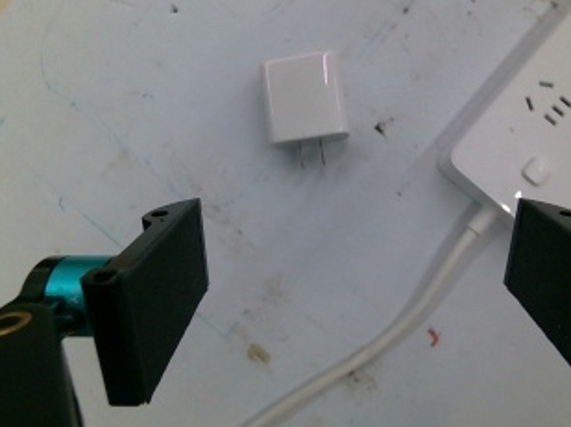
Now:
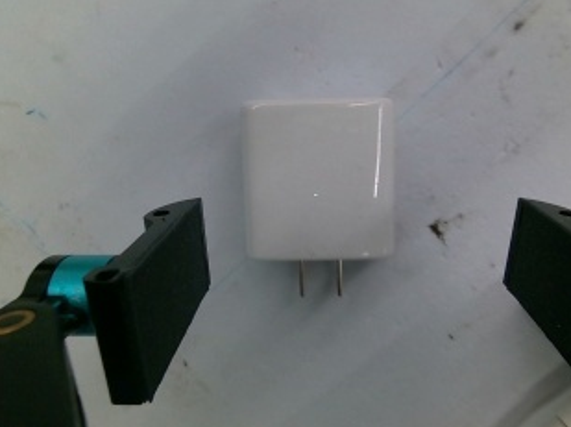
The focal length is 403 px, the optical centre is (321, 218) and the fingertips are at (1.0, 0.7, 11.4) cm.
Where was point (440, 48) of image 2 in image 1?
[364, 28]
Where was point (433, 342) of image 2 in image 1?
[389, 199]
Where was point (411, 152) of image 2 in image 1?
[357, 87]
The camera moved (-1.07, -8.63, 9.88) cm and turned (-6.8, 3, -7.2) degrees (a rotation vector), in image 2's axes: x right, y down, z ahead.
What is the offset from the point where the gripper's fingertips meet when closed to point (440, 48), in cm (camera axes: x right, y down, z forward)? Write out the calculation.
Match in image 1: (364, 28)
Lens distortion: small
Corrected for the turn = (364, 28) rotated by (6.8, -3, 7.2) degrees = (373, -27)
Shift in y = -27 - 48 = -75 px
Pixels from centre = -27 - 218 = -245 px
Depth = (focal length * move down - pixels from centre * move ahead) / shift = (403 * (-8.63) - (-245) * 9.88) / (-75) = (-3477.89 - (-2420.6)) / (-75) = -1057.29 / (-75) = 14.1 cm
Right of the camera = (x - centre x) * depth / focal length = (440 - 321) * 14.1 / 403 = 4.2 cm
Down from the camera = (y - centre y) * depth / focal length = (48 - 218) * 14.1 / 403 = -5.9 cm
Offset = (right, down, depth) - fingertips = (4.2, -5.9, 14.1) - (1.0, 0.7, 11.4) = (3.2, -6.6, 2.7) cm
Between the fingers? no
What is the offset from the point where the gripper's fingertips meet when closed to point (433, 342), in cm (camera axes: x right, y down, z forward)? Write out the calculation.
Match in image 1: (389, 199)
Lens distortion: small
Corrected for the turn = (389, 199) rotated by (6.8, -3, 7.2) degrees = (373, 158)
Shift in y = 158 - 342 = -184 px
Pixels from centre = 158 - 218 = -60 px
Depth = (focal length * move down - pixels from centre * move ahead) / shift = (403 * (-8.63) - (-60) * 9.88) / (-184) = (-3477.89 - (-592.8)) / (-184) = -2885.09 / (-184) = 15.7 cm
Right of the camera = (x - centre x) * depth / focal length = (433 - 321) * 15.7 / 403 = 4.4 cm
Down from the camera = (y - centre y) * depth / focal length = (342 - 218) * 15.7 / 403 = 4.8 cm
Offset = (right, down, depth) - fingertips = (4.4, 4.8, 15.7) - (1.0, 0.7, 11.4) = (3.4, 4.1, 4.3) cm
Between the fingers? no
